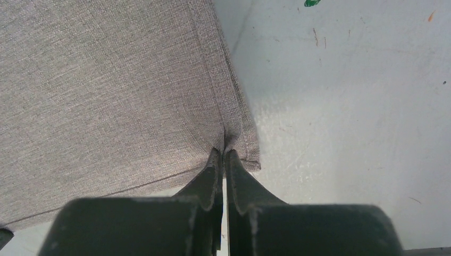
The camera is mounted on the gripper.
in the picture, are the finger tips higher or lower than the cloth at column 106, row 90 In the picture, the finger tips appear lower than the cloth at column 106, row 90.
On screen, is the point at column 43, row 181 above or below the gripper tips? In the image, the point at column 43, row 181 is below the gripper tips.
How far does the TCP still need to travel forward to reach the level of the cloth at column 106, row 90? 2.8 cm ahead.
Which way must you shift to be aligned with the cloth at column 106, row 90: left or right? For the cloth at column 106, row 90, it's left.
